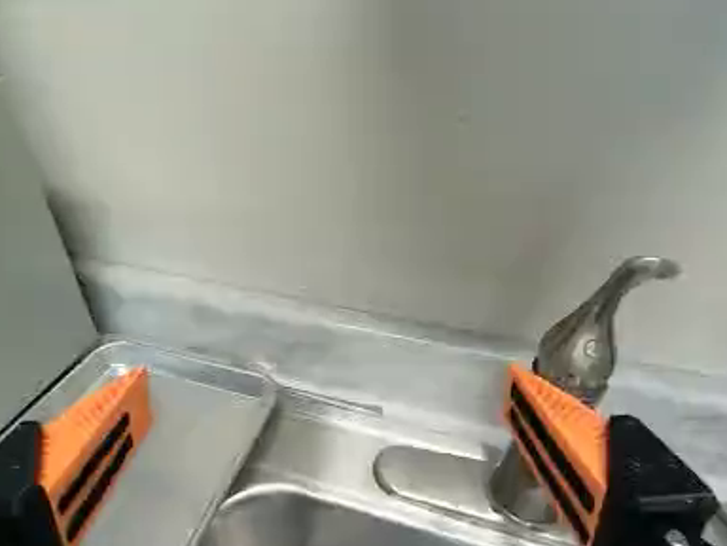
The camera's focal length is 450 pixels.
Input: Given the spot at pixel (80,169) and the spot at pixel (23,486), return the one closer to the camera.
Options: the spot at pixel (80,169) | the spot at pixel (23,486)
Output: the spot at pixel (23,486)
Input: Measure how far the spot at pixel (23,486) and the spot at pixel (720,196) are from each other.
Options: 44 cm | 27 cm
Output: 44 cm
Input: Where along the depth axis is the spot at pixel (561,251), counting from the camera?
Options: 40 cm | 19 cm
Output: 40 cm
Input: i need the depth for the spot at pixel (720,196)
Options: 35 cm | 86 cm | 55 cm
Output: 35 cm
Input: what depth is the spot at pixel (682,196) at
Options: 77 cm | 36 cm
Output: 36 cm
Input: What's the depth of the spot at pixel (61,400) in this frame?
Options: 82 cm | 148 cm | 265 cm | 46 cm
Output: 46 cm
Input: What's the distance to the spot at pixel (652,154) from the camera position?
Options: 9 cm | 35 cm | 5 cm | 18 cm
Output: 35 cm
